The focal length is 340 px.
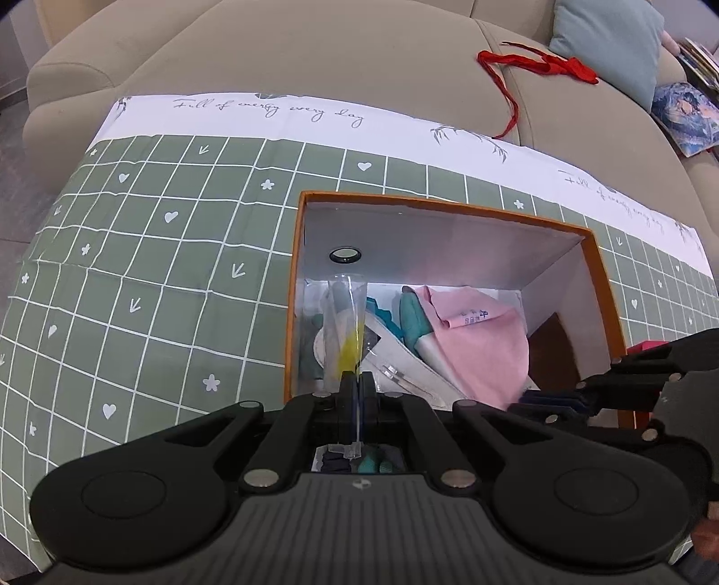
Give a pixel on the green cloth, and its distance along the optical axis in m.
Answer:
(157, 279), 0.258 m

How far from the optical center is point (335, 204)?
0.183 metres

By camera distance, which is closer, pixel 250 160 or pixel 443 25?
pixel 250 160

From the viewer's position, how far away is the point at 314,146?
1.115ft

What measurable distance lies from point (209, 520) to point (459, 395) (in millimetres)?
189

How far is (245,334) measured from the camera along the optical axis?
9.97 inches

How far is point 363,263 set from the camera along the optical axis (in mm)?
251

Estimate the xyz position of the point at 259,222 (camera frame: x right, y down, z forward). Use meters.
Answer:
(-0.092, -0.071, 0.293)

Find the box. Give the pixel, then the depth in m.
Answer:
(602, 279), 0.191 m

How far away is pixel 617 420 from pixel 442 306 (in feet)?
0.556

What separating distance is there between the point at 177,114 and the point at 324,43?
0.285 m

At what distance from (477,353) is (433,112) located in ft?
1.137

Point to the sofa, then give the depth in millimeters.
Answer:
(315, 54), 431 millimeters

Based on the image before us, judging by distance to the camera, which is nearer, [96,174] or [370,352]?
[370,352]

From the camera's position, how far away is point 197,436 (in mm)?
73

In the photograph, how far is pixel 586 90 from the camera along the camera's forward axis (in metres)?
0.527

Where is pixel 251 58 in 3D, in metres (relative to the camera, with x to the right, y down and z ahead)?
(-0.174, -0.386, 0.415)

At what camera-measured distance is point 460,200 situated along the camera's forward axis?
339 mm

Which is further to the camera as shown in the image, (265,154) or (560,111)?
(560,111)

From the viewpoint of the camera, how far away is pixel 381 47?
462 millimetres

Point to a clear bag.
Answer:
[344,315]
